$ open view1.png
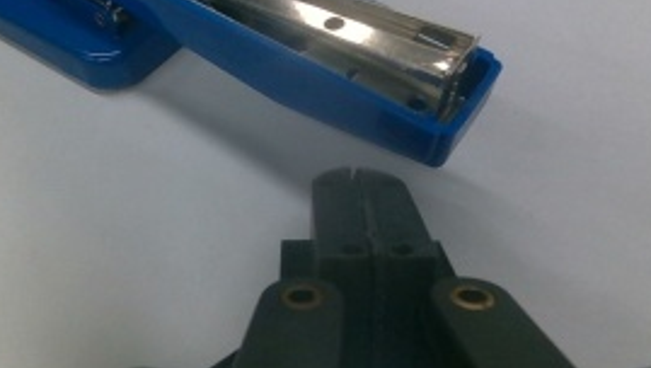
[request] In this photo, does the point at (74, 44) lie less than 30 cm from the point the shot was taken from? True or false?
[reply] True.
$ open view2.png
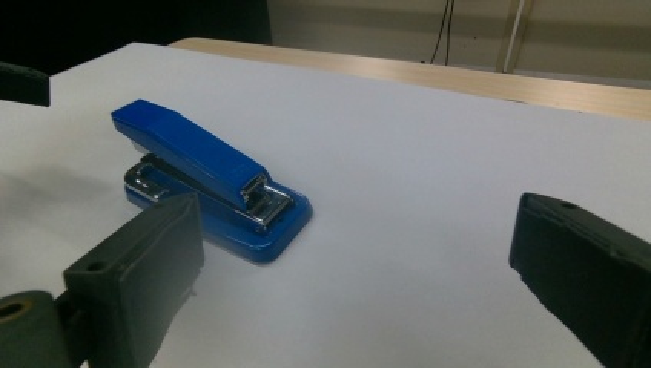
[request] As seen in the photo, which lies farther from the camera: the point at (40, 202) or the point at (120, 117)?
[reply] point at (40, 202)
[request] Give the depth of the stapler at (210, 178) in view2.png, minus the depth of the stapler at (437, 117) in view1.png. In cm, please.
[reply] 8.3
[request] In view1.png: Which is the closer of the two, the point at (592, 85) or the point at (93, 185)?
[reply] point at (93, 185)
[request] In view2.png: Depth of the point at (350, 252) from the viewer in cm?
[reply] 18.0
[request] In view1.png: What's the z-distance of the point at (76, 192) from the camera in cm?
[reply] 12.3
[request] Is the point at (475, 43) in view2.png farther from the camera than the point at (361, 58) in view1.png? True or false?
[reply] True.
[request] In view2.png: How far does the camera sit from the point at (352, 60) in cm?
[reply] 43.6
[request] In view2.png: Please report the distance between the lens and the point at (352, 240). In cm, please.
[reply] 18.6
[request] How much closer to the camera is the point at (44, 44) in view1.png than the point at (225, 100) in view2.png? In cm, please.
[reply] 19.9
